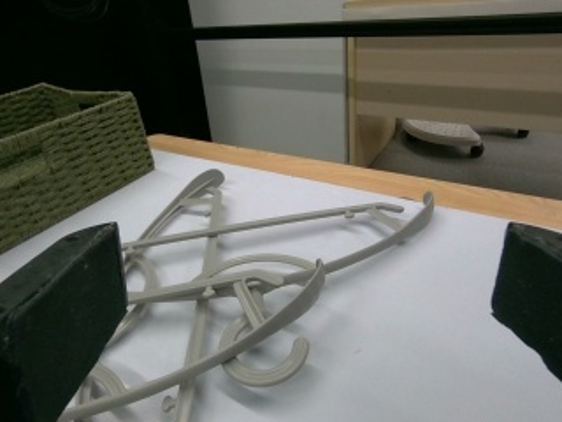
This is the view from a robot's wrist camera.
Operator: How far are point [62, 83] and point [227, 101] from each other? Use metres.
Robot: Approx. 0.709 m
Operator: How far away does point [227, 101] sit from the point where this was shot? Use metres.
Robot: Approx. 1.730 m
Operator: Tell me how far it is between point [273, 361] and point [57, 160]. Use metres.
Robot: Approx. 0.372 m
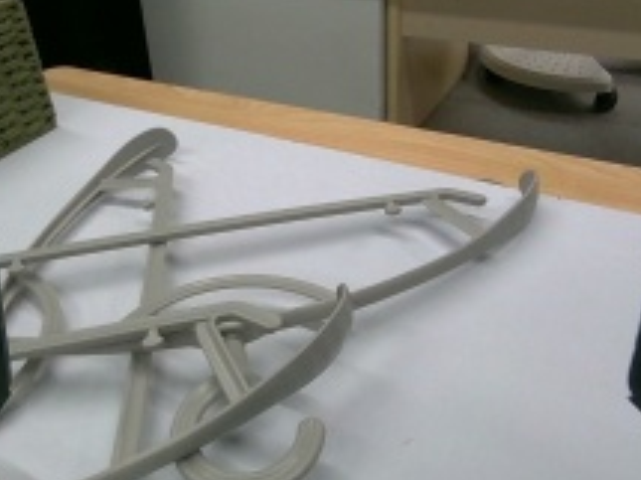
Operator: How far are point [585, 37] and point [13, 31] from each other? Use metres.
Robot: Approx. 1.186 m
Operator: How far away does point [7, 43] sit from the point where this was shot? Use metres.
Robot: Approx. 0.501 m
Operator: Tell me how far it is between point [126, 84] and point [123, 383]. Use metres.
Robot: Approx. 0.432 m
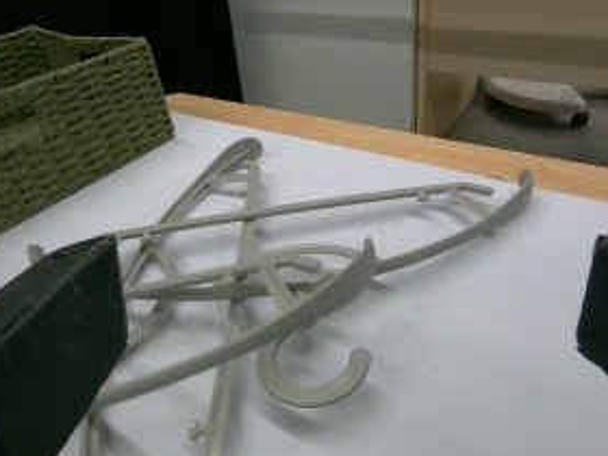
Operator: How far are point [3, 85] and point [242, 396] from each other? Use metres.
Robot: Approx. 0.598 m
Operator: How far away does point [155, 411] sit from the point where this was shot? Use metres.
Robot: Approx. 0.274 m
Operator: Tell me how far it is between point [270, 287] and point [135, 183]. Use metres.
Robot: Approx. 0.258 m
